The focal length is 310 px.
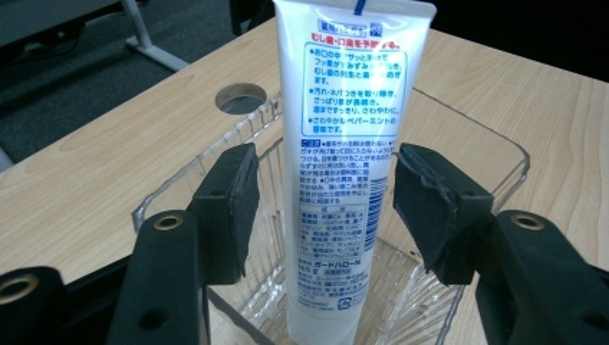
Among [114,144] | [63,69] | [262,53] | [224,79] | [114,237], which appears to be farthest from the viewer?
[63,69]

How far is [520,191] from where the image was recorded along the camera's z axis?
9.24 inches

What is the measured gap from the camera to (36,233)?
0.209 m

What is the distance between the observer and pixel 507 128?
0.278 m

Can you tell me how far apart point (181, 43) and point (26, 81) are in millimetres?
680

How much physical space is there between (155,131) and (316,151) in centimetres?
22.9

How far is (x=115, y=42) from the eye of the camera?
5.124 ft

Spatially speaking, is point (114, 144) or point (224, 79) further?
point (224, 79)

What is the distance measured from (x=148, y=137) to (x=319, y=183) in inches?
8.96

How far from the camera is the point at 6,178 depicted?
0.239m

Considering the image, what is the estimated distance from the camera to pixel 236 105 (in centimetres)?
30.1

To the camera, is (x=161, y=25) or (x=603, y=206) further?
(x=161, y=25)

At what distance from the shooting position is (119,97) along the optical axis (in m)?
1.296

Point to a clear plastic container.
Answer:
(496, 143)

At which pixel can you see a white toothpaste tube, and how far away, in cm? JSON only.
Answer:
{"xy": [341, 143], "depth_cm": 9.1}

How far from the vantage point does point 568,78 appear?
328 millimetres

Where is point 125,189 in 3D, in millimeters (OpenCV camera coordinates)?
(-135, 12, 234)

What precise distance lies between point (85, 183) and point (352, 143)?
23.4 centimetres

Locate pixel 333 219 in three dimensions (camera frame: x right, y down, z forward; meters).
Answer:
(0.009, 0.014, 0.095)
